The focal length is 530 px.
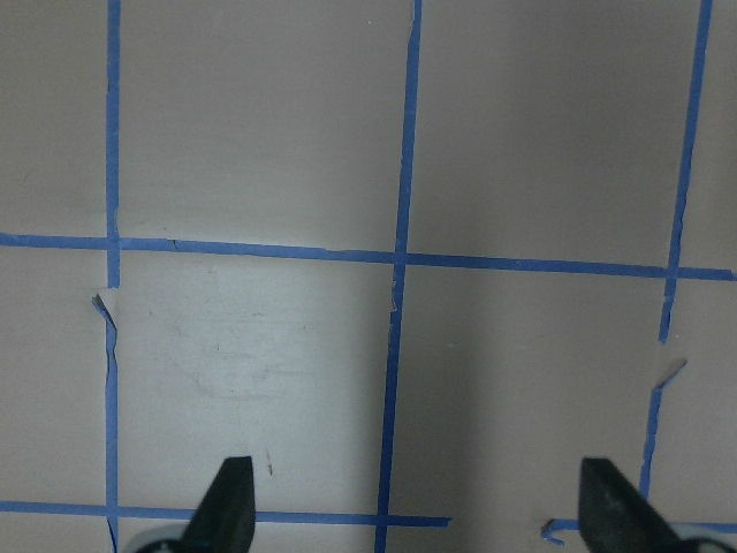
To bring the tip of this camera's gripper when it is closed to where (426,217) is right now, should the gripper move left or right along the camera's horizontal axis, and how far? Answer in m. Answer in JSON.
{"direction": "right", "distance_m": 0.035}

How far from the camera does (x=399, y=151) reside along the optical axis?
1.469 feet

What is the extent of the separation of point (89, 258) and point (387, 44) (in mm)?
305

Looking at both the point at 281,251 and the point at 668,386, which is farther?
the point at 668,386

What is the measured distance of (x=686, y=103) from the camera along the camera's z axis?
1.489 feet

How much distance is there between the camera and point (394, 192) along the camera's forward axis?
0.45 m

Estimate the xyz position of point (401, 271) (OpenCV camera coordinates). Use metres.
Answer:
(0.026, -0.006, 0.461)

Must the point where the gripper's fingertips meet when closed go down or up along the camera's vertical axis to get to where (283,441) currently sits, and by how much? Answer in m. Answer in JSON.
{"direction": "down", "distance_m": 0.088}

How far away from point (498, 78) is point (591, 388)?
0.28 meters

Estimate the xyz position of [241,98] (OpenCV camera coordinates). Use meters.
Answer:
(-0.107, -0.147, 0.437)

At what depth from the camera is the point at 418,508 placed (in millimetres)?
488

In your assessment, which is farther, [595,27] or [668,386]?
[668,386]

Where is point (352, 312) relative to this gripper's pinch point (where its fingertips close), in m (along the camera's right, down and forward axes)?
(-0.029, -0.028, 0.303)

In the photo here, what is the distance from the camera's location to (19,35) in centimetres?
42.5

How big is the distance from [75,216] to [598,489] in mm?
446

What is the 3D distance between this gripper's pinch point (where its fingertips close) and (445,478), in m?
0.35

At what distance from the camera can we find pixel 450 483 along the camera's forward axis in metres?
0.49

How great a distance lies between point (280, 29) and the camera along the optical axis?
431 mm

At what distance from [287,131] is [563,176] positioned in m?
0.24

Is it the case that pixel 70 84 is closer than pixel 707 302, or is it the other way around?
pixel 70 84

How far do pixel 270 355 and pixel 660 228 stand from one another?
1.174 ft

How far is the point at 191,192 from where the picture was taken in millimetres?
445

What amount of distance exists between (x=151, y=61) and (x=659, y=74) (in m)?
0.42

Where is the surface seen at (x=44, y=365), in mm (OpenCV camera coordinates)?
(-281, 75, 457)

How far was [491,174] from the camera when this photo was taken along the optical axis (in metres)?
0.45
